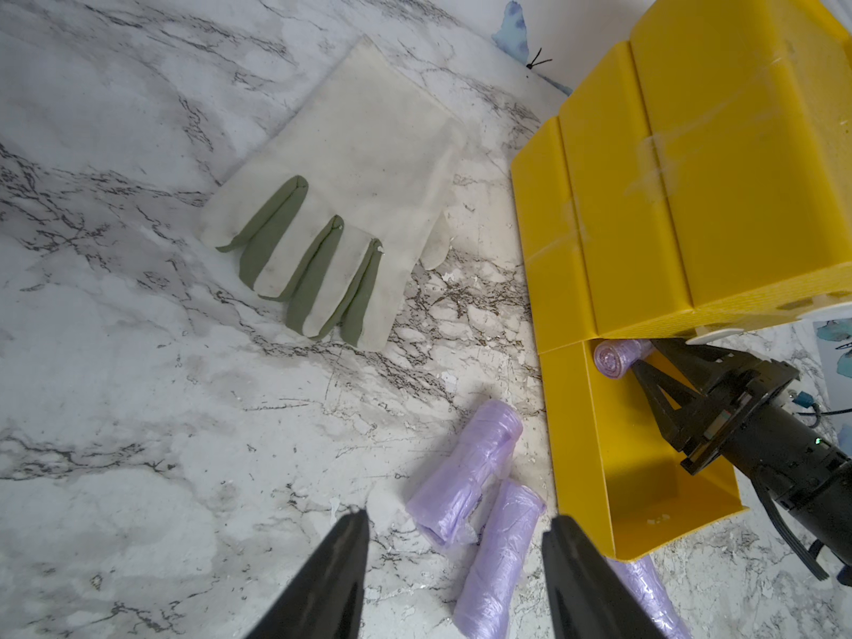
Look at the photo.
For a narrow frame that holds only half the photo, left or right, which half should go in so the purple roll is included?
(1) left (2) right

(2) right

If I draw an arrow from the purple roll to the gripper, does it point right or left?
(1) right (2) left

(2) left

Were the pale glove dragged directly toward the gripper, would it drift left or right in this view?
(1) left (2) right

(2) right

